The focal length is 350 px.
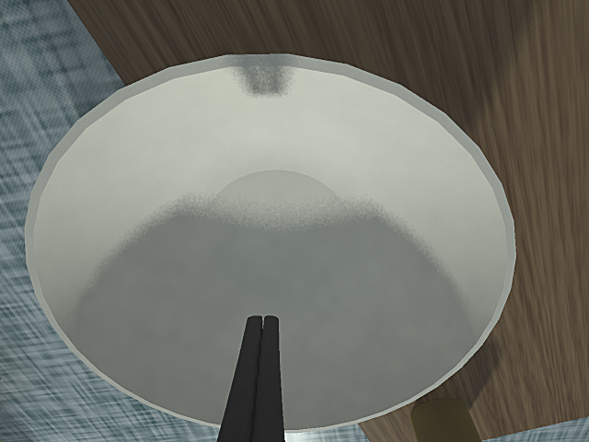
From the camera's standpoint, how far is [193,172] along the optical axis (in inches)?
6.32

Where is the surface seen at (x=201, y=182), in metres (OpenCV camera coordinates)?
(-0.044, -0.018, 0.166)

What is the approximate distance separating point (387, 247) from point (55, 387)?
0.842 feet

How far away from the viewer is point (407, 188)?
0.153m

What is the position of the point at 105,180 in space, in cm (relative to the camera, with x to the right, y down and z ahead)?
(-7.3, -1.5, 13.7)

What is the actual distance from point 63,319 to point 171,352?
0.193ft

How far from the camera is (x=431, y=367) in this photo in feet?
0.564

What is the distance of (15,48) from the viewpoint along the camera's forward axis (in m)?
0.142

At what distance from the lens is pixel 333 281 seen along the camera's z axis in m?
0.199

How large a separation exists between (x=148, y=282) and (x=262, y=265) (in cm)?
5.9

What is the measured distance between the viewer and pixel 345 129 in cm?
13.9

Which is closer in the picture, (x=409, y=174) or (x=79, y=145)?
(x=79, y=145)

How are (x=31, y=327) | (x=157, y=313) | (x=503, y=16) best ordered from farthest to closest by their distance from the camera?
(x=31, y=327) → (x=157, y=313) → (x=503, y=16)

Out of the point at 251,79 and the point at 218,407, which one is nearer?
the point at 251,79

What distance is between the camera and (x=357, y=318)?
0.199 meters

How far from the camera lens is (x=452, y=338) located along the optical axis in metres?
0.165

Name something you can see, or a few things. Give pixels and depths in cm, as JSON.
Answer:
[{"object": "bowl", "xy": [271, 231], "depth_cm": 18.2}, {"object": "cylinder", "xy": [444, 422], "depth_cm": 24.9}]

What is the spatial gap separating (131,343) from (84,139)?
11.0 centimetres
